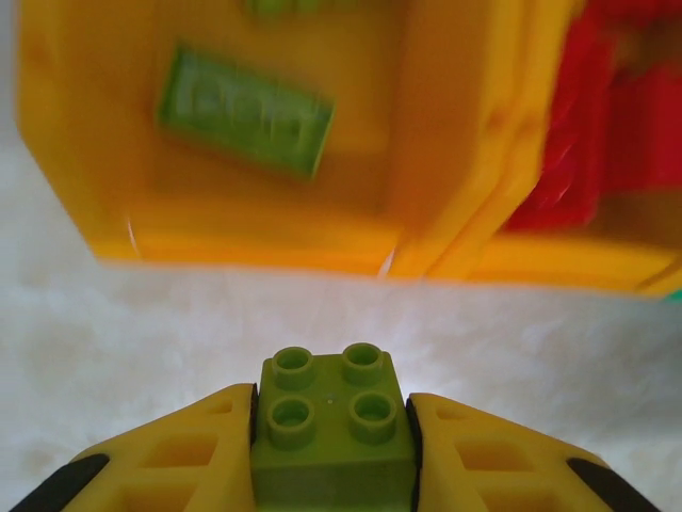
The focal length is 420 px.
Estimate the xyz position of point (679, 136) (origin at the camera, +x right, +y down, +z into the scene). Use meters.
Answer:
(0.124, -0.044, 0.149)

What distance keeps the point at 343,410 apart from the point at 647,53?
0.733ft

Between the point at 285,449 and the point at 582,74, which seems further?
the point at 582,74

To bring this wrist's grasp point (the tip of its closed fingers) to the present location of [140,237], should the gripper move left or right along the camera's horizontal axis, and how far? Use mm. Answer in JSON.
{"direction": "left", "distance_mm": 64}

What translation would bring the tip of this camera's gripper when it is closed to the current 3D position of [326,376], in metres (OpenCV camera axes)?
(-0.002, -0.008, 0.000)

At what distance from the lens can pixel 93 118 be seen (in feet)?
0.37

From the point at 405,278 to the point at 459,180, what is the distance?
0.178 feet

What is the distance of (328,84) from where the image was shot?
17.7 centimetres

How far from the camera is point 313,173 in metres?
0.17

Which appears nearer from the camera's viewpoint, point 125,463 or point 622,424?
point 125,463

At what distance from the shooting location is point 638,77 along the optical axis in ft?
0.49

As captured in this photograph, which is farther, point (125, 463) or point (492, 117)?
point (492, 117)

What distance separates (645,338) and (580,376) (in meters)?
0.04

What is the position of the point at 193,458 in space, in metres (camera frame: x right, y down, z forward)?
(-0.024, 0.034, 0.072)

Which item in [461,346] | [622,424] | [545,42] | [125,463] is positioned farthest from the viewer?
[622,424]

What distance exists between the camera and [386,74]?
181 millimetres

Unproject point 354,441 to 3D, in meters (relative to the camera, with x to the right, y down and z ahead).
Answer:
(0.004, 0.034, 0.079)

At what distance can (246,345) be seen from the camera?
7.56 inches

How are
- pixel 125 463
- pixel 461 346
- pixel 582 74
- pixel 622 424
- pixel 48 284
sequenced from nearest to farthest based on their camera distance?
pixel 125 463, pixel 582 74, pixel 48 284, pixel 461 346, pixel 622 424

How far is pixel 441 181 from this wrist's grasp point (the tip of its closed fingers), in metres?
0.08

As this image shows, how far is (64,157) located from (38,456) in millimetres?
152

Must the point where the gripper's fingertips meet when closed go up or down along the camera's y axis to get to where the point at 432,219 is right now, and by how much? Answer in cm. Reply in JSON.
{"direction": "up", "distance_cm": 4.7}

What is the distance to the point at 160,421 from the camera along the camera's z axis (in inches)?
2.91

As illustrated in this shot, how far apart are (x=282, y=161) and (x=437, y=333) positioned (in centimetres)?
11.2

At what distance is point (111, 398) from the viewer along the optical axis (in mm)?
185

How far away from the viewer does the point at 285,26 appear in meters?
0.17
